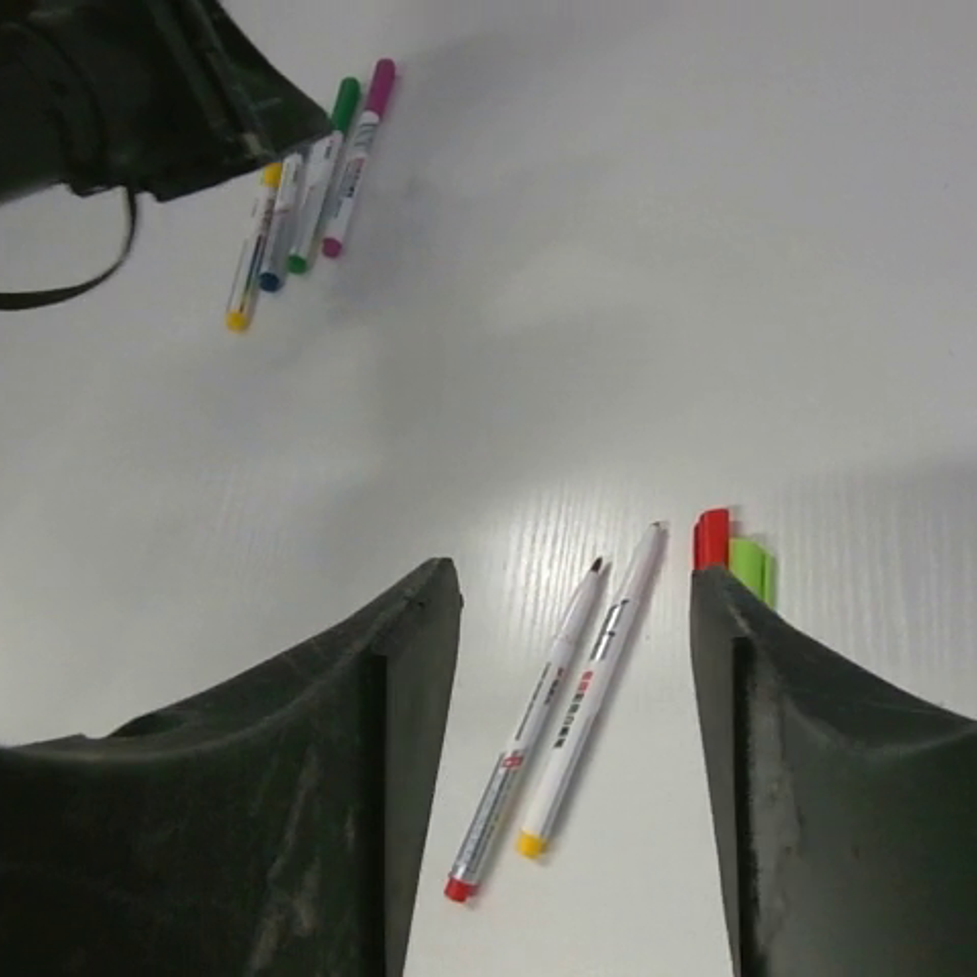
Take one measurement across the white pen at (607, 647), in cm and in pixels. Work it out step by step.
Physical size ~ 12.9 cm
Edges: (525, 855), (656, 524)
Size in the image = sqrt((656 - 525)**2 + (855 - 524)**2) = 356 px
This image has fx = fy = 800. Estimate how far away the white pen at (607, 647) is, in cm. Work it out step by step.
Distance from the camera = focal length * physical size / size in the image = 800 * 12.9 / 356 = 29.0 cm
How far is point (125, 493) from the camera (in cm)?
43.8
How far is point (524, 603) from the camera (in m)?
0.32
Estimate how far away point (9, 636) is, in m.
0.43
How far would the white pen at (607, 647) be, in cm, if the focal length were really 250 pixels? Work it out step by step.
Distance from the camera = focal length * physical size / size in the image = 250 * 12.9 / 356 = 9.1 cm
